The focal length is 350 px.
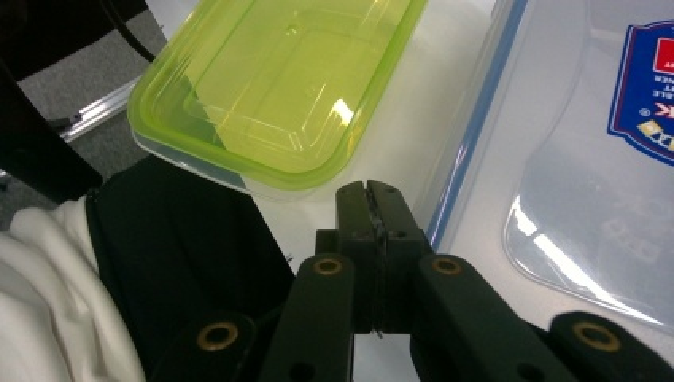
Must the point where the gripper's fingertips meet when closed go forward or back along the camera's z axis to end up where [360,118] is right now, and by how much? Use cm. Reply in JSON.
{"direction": "forward", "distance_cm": 2.4}

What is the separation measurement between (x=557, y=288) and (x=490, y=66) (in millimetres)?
122

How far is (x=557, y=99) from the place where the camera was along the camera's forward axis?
0.589ft

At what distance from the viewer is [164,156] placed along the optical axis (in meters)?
0.145

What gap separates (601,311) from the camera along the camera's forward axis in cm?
14.1

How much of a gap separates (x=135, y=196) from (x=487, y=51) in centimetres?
30.6

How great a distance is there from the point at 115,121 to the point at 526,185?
1258 mm

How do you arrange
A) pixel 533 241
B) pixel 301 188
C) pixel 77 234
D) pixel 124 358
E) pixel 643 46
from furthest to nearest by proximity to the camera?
pixel 77 234 > pixel 124 358 > pixel 643 46 > pixel 533 241 > pixel 301 188

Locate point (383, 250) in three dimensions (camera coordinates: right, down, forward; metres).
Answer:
(0.011, 0.014, 0.080)

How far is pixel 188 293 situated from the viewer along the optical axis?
0.888 feet

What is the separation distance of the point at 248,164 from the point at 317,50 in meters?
0.115

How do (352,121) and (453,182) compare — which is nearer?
(352,121)

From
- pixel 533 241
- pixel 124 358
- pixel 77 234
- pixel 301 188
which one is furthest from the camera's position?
pixel 77 234

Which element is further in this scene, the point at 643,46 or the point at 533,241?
the point at 643,46

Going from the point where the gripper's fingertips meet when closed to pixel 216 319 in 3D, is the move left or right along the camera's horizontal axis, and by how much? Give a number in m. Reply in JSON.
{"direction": "left", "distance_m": 0.029}

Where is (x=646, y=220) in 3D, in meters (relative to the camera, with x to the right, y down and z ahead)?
(0.136, 0.013, 0.151)

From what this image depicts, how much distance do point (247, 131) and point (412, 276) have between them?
0.151m

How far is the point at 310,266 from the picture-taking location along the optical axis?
73 mm

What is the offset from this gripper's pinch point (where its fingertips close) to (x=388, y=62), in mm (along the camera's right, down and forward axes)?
(13, -60, 31)

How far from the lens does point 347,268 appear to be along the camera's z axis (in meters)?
0.072

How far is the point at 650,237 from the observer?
14.8 centimetres

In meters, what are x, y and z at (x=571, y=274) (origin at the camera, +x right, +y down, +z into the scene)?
(0.101, 0.036, 0.148)

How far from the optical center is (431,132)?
0.601ft

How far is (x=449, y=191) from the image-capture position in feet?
0.555

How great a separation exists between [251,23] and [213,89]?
0.058 metres

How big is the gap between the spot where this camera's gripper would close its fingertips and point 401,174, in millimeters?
70
